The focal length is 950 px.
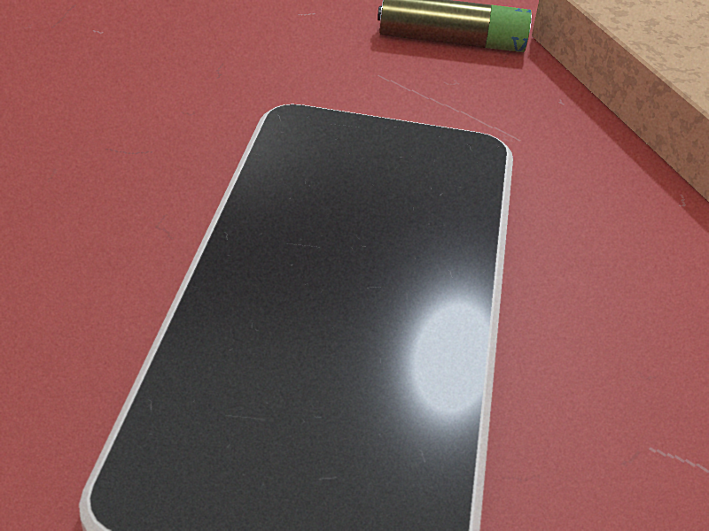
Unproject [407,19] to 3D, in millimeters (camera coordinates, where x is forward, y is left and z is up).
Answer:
(317, -18, 82)

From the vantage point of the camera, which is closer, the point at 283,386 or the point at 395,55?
the point at 283,386

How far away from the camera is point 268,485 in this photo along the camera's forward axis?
17.5 centimetres

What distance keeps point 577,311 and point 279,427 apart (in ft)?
0.27

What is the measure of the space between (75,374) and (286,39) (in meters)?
0.16

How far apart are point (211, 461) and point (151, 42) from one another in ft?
0.59

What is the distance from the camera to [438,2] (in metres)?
0.32

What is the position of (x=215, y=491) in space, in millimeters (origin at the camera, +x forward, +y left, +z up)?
(173, 25, -41)

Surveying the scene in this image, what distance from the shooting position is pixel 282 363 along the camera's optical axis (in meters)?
0.20

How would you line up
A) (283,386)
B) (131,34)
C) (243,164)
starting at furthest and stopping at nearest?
(131,34)
(243,164)
(283,386)

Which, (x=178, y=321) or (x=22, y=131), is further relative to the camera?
(x=22, y=131)

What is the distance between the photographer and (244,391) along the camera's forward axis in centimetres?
19.2

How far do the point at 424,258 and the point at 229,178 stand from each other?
0.06 m

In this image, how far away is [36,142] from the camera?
26.6 cm

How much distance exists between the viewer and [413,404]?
0.19 m

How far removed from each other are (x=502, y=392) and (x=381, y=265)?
1.64 inches

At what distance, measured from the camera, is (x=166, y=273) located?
0.751ft

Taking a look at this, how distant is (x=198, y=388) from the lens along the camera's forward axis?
0.19 m

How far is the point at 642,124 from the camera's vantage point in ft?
0.94

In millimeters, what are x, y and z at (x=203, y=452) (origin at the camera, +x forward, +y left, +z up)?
(180, 29, -35)

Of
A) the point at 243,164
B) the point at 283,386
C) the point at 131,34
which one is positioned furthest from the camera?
the point at 131,34

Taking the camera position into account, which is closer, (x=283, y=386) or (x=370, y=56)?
(x=283, y=386)

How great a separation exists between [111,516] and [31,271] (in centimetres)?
8.0
